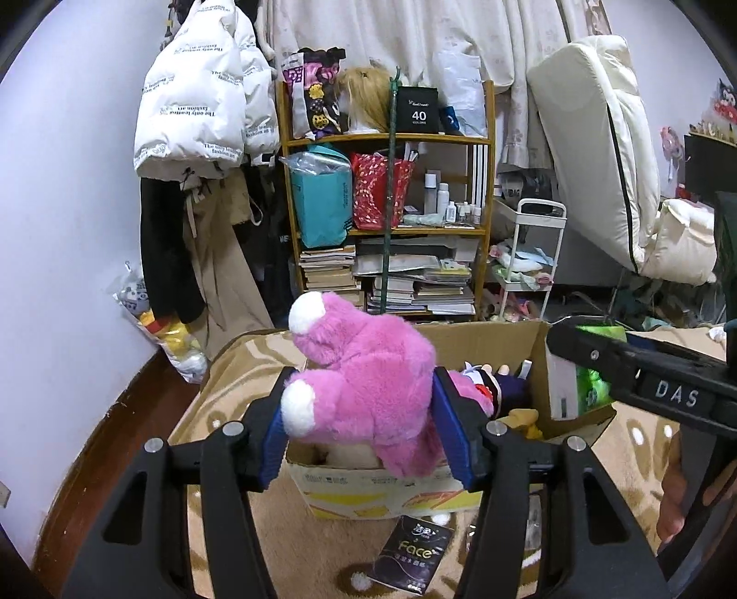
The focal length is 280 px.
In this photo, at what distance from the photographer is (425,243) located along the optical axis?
100.8 centimetres

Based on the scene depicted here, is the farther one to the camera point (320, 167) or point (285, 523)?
point (320, 167)

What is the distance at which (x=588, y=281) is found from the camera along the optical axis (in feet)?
3.992

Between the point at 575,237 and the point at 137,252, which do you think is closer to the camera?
the point at 137,252

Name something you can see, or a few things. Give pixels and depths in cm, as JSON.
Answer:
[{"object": "white puffer jacket", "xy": [194, 106], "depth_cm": 43.3}, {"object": "wooden shelf", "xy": [384, 137], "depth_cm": 77.6}]

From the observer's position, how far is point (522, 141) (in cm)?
85.5

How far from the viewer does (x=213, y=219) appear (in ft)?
2.545

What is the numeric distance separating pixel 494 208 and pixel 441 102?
42.4cm

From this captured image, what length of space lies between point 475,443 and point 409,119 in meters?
0.923

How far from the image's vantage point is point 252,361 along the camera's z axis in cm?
41.1

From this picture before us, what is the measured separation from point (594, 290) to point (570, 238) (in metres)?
0.383

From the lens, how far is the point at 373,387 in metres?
0.092

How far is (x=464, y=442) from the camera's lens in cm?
6.8

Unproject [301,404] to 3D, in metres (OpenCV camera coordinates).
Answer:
(-0.020, 0.033, 0.084)

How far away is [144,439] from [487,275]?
1.413 metres

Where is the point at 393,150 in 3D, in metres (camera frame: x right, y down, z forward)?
(0.087, -0.444, 0.759)

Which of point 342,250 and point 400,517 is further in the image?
point 342,250

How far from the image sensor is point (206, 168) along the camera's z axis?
24.74 inches
